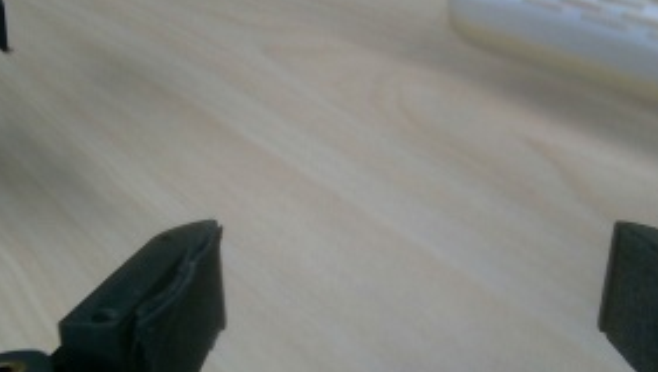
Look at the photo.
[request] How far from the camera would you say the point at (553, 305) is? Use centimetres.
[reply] 16.4 cm.
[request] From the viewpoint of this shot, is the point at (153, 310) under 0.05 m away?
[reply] No.
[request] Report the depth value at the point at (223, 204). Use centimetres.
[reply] 22.4 cm.
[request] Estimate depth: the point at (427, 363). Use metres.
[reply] 0.161 m.
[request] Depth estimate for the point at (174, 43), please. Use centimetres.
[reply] 31.6 cm.
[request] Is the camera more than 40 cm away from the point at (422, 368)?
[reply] No.
